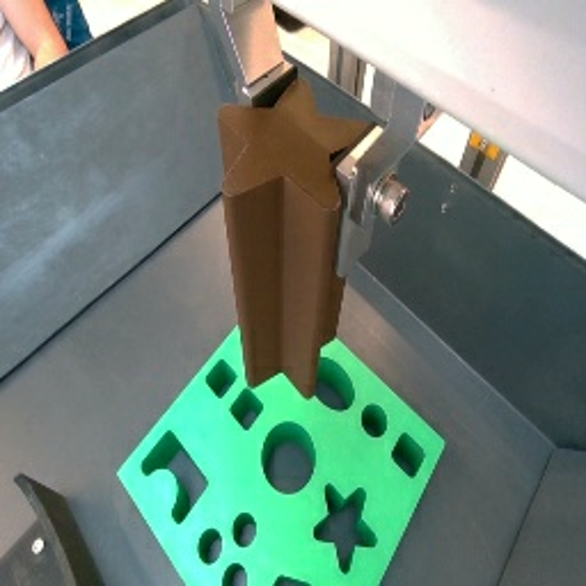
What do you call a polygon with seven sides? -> A heptagon
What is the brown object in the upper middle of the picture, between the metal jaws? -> A star-shaped block
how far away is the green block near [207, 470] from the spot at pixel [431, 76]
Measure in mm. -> 334
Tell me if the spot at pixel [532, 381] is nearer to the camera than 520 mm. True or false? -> True
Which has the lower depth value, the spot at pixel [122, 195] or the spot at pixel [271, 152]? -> spot at pixel [271, 152]
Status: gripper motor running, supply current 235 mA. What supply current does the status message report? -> The reported supply current is 235 mA.
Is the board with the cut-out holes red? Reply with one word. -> No
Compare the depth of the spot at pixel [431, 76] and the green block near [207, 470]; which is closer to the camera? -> spot at pixel [431, 76]
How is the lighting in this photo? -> The scene is brightly lit, with some washed-out white areas near the top.
